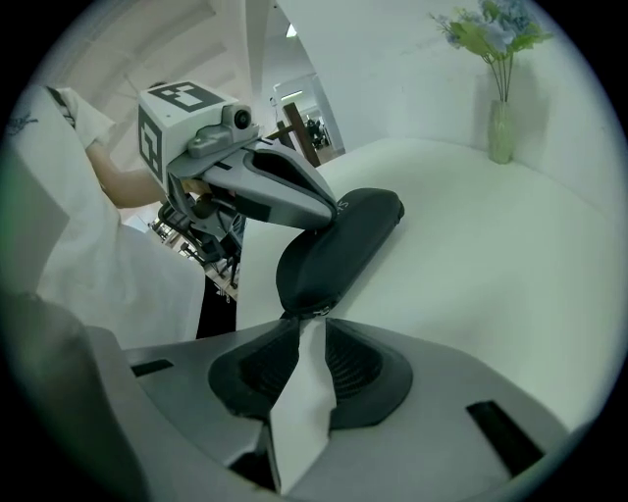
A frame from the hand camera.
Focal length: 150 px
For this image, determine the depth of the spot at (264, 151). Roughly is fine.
Estimated at 12 centimetres.
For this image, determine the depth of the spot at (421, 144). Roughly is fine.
Estimated at 32 centimetres.
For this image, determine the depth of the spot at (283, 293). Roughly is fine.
Estimated at 11 centimetres.
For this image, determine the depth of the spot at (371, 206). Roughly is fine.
Estimated at 13 centimetres.
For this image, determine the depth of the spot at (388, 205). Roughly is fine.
Estimated at 13 centimetres.
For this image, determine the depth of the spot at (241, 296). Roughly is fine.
Estimated at 19 centimetres.
